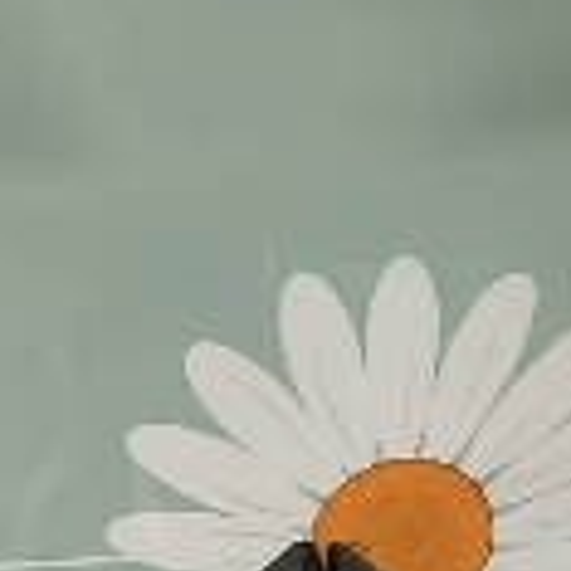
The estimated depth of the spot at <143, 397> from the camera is 23 cm.
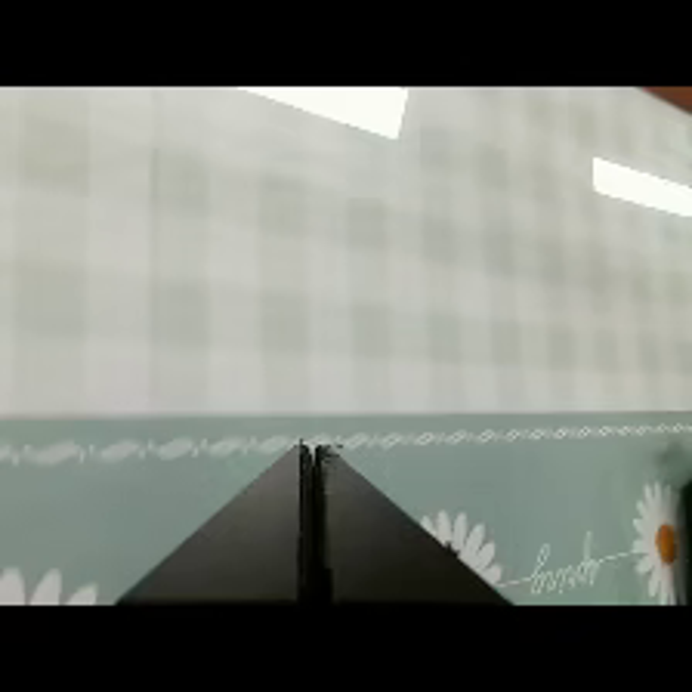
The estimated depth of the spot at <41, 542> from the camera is 37 cm.
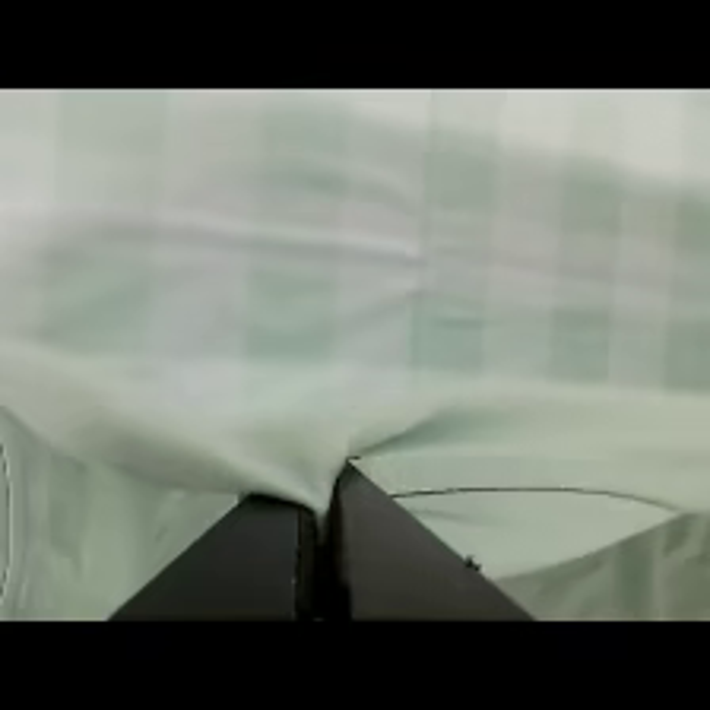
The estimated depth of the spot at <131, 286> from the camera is 29 cm.
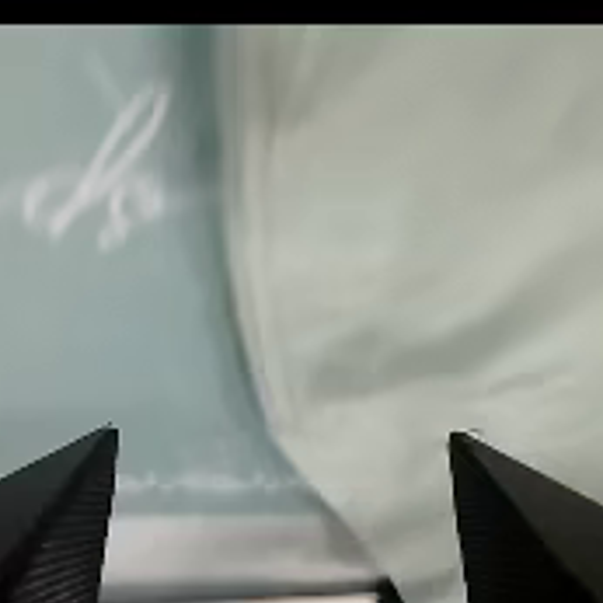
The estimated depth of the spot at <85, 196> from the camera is 20 cm.
